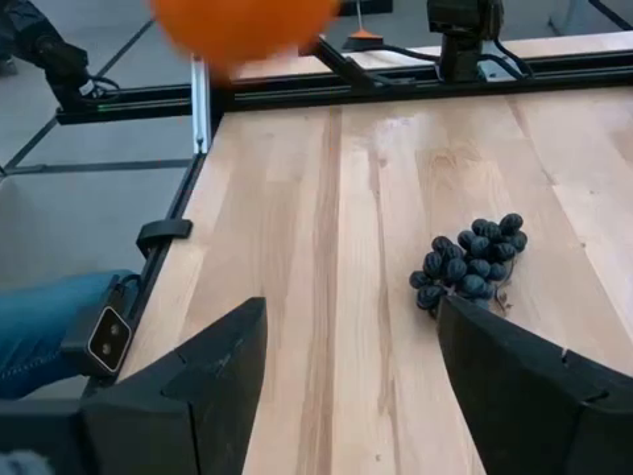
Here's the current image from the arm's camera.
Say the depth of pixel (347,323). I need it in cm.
37.0 cm.

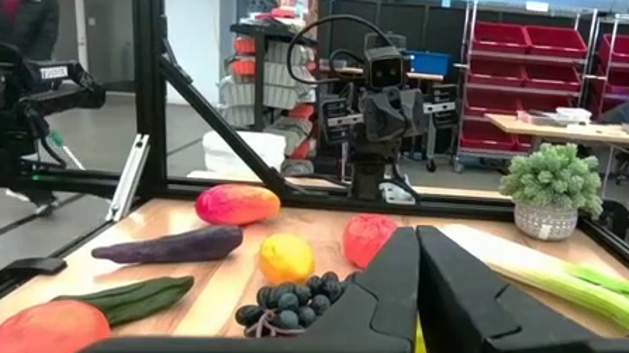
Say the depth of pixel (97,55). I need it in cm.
532.3 cm.

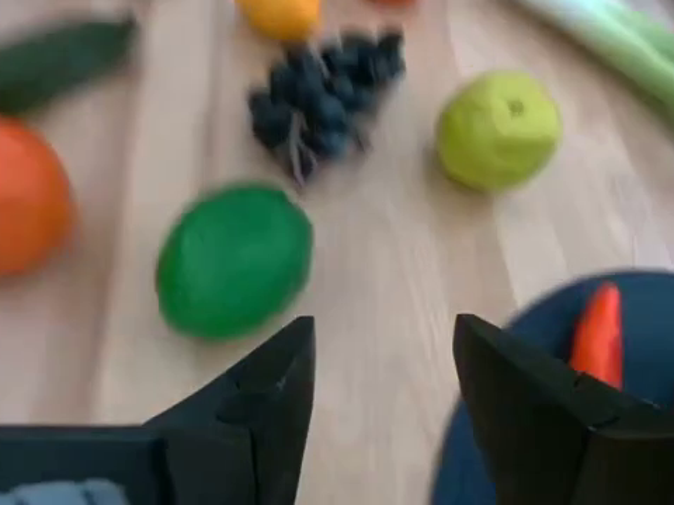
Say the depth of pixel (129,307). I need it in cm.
23.1 cm.

